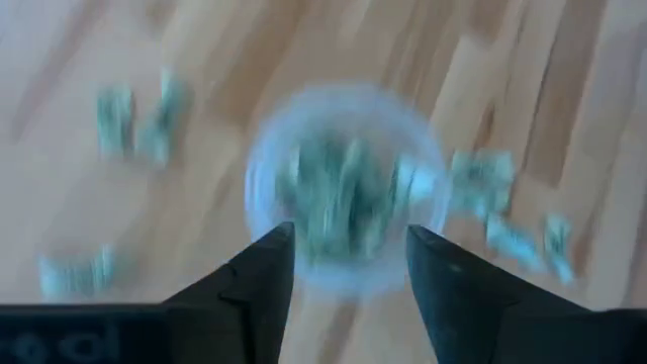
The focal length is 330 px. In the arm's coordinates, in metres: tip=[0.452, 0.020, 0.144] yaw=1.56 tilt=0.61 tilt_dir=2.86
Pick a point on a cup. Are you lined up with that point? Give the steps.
Cup: pixel (349, 192)
Spot straight below the gripper: (320, 251)
Gap right in the image ≈ 0.016 m
Gap up in the image ≈ 0.032 m
Image right, in the arm's axes = (cos(yaw), sin(yaw)) = (cos(1.56), sin(1.56)) = (0.011, 1.000)
Image up, in the arm's axes = (-sin(yaw), cos(yaw)) = (-1.000, 0.011)
Move = gap right * image right + gap up * image up = 0.016 * (0.011, 1.000) + 0.032 * (-1.000, 0.011) = (-0.032, 0.016) m
Target = tip + move = (0.452, 0.020) + (-0.032, 0.016) = (0.420, 0.036) m
Length of the move = sqrt((-0.032)^2 + 0.016^2) = 0.036 m
Lined up (within 0.02 m)? 0.036 >= 0.02, so no
